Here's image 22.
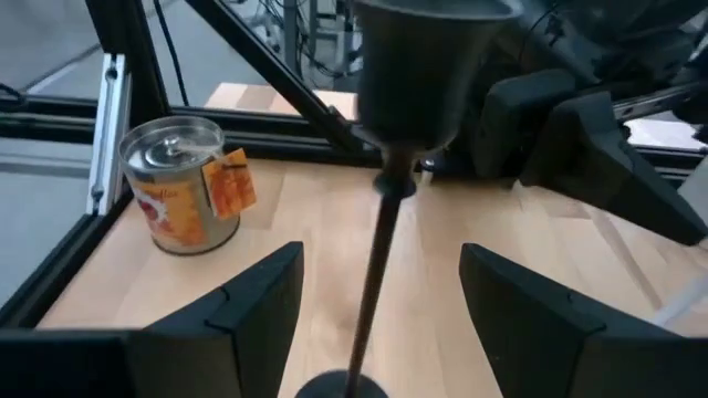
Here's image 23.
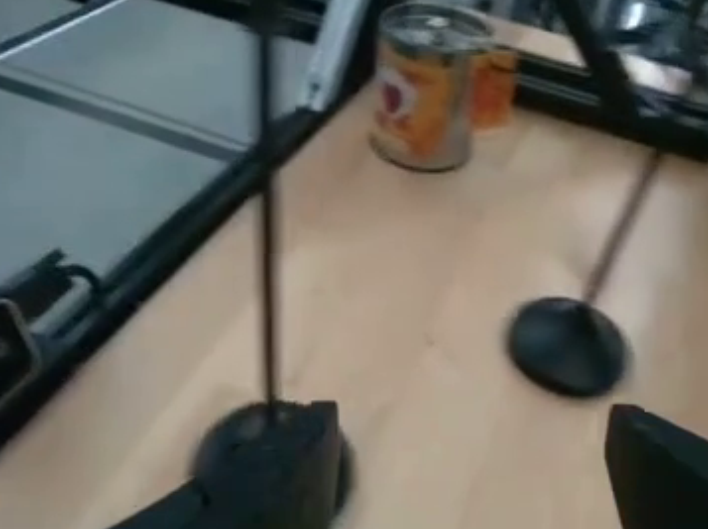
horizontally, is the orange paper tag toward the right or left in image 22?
left
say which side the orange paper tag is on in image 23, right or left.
right
